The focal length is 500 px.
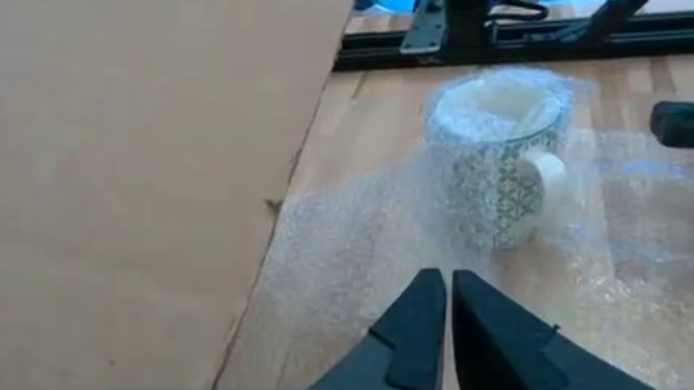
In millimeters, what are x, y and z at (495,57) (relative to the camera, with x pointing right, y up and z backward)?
(180, 166, -589)

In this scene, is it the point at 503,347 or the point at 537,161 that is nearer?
the point at 503,347

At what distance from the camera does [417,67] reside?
2.065 ft

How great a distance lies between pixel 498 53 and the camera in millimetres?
585

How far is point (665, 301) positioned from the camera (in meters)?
0.30

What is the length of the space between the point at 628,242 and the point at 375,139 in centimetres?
27.0

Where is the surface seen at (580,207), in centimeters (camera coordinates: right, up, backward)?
(18.9, -1.0, -38.6)

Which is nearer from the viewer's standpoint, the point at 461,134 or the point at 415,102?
the point at 461,134

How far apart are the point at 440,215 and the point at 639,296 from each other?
0.17m

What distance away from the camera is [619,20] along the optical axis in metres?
0.52

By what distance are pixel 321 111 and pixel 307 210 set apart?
0.575 feet

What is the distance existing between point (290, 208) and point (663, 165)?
0.33m

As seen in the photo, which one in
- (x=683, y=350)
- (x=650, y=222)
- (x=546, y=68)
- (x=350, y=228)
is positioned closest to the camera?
(x=683, y=350)

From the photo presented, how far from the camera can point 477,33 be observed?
1.923 feet

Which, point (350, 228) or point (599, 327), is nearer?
point (599, 327)

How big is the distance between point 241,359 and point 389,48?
441 mm

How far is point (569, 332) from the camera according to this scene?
0.31m

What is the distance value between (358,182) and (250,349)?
0.19m

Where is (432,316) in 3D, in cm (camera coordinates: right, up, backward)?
(1.4, -1.9, -7.8)

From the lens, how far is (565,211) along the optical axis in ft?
1.26

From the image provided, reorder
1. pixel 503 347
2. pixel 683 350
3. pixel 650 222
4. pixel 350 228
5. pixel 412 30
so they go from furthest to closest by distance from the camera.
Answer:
pixel 412 30
pixel 350 228
pixel 650 222
pixel 683 350
pixel 503 347

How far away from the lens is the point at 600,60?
0.55m

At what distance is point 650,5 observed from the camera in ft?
1.91
